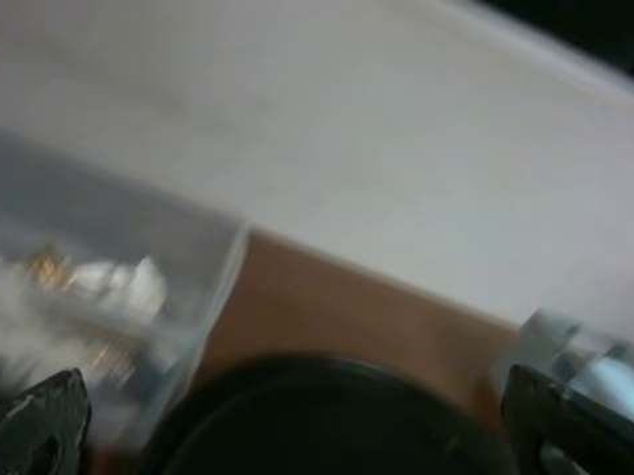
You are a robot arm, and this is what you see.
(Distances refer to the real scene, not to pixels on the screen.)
Q: distance between the point at (494, 355) and the point at (596, 272)?
Straight-line distance, the point at (494, 355) to the point at (596, 272): 0.237m.
From the camera, how far is the point at (494, 355)?
As far as I can tell, the point at (494, 355) is 0.602m from the camera.
Using depth, how far is the point at (283, 37) from the point at (604, 145)?
The estimated distance from the point at (604, 145) to the point at (283, 37) is 0.463m.
The point at (596, 272) or the point at (283, 37), farther from camera?
Depth comparison of the point at (596, 272) and the point at (283, 37): the farther is the point at (596, 272).
The point at (604, 145) is how far from the camera?
Along the camera's viewing axis, the point at (604, 145) is 0.606m out.
What's the distance from my viewpoint to the point at (626, 236)?
The depth at the point at (626, 236) is 0.663m.
